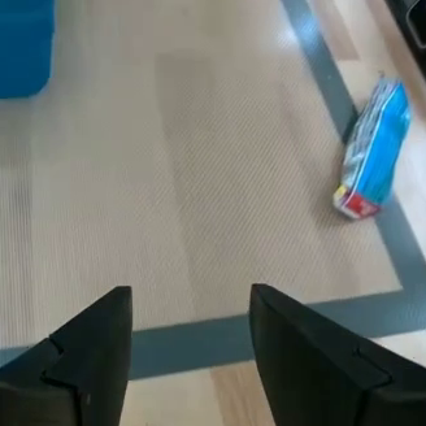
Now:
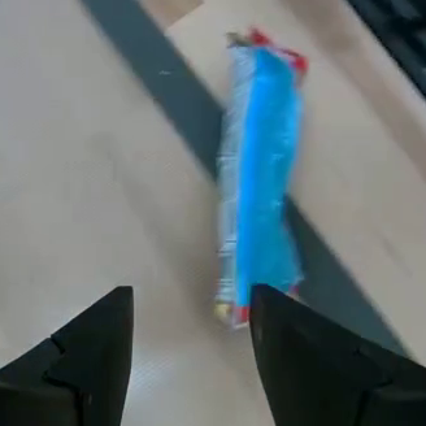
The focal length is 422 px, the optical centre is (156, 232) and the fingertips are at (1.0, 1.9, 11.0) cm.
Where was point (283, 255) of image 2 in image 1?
[386, 178]
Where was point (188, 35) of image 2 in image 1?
[348, 70]
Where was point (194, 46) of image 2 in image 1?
[349, 76]
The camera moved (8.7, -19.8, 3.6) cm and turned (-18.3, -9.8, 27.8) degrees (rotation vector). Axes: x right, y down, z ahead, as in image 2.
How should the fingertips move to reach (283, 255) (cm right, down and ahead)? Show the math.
Same point in image 1: (386, 178)
Lens distortion: small
Without the rotation = (386, 178) rotated by (18.3, 9.8, -27.8) degrees = (428, -139)
Shift in y = -139 - 255 = -394 px
Pixels from centre = -139 - 232 = -371 px
Depth = (focal length * move down - pixels from centre * move ahead) / shift = (422 * (-19.8) - (-371) * 3.6) / (-394) = (-8355.6 - (-1335.6)) / (-394) = -7020 / (-394) = 17.8 cm
Right of the camera = (x - centre x) * depth / focal length = (283 - 156) * 17.8 / 422 = 5.4 cm
Down from the camera = (y - centre y) * depth / focal length = (255 - 232) * 17.8 / 422 = 1.0 cm
From the fingertips = (right, down, depth) - fingertips = (5.4, 1.0, 17.8) - (1.0, 1.9, 11.0) = (4.4, -0.9, 6.8) cm
Between the fingers? no
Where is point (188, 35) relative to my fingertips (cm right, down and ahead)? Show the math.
Same point in image 1: (348, 70)
Lens distortion: small
Without the rotation = (348, 70) rotated by (18.3, 9.8, -27.8) degrees = (328, -264)
Shift in y = -264 - 35 = -299 px
Pixels from centre = -264 - 232 = -496 px
Depth = (focal length * move down - pixels from centre * move ahead) / shift = (422 * (-19.8) - (-496) * 3.6) / (-299) = (-8355.6 - (-1785.6)) / (-299) = -6570 / (-299) = 22.0 cm
Right of the camera = (x - centre x) * depth / focal length = (188 - 156) * 22.0 / 422 = 1.7 cm
Down from the camera = (y - centre y) * depth / focal length = (35 - 232) * 22.0 / 422 = -10.3 cm
From the fingertips = (right, down, depth) - fingertips = (1.7, -10.3, 22.0) - (1.0, 1.9, 11.0) = (0.7, -12.2, 11.0) cm
Between the fingers? no
